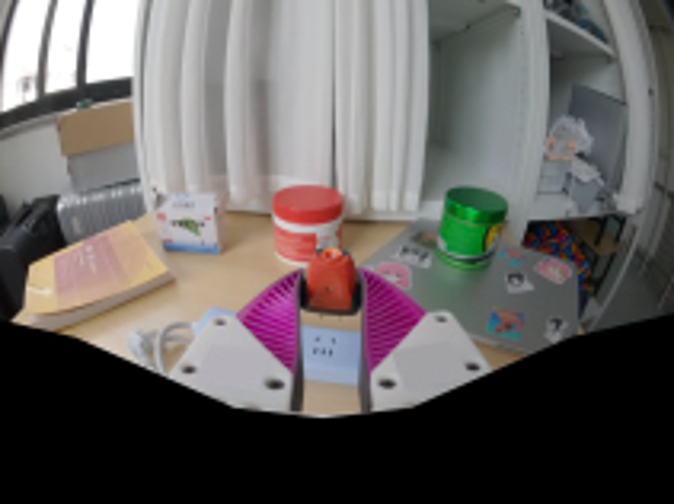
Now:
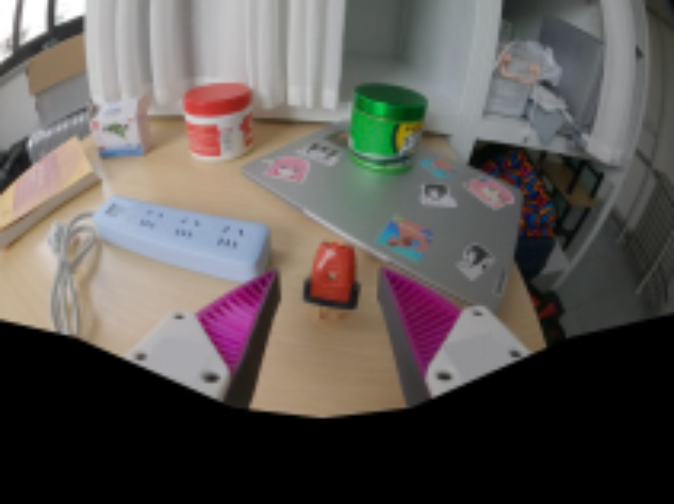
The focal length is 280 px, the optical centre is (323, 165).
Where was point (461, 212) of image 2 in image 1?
[538, 292]
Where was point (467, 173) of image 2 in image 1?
[533, 257]
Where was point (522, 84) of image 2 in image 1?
[563, 161]
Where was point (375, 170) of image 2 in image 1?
[465, 268]
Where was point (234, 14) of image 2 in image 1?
[318, 114]
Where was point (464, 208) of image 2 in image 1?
[539, 289]
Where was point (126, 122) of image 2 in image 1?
[202, 220]
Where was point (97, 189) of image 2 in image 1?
[171, 289]
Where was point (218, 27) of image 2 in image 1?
[298, 125]
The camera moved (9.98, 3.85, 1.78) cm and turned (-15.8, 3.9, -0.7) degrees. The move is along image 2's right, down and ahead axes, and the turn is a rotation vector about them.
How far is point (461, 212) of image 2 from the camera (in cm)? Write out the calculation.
In image 1: (538, 292)
Lens distortion: too large to triangulate
Depth ≈ 27.3 cm
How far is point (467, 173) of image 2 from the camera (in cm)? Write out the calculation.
In image 1: (533, 257)
Lens distortion: too large to triangulate
Depth ≈ 33.8 cm
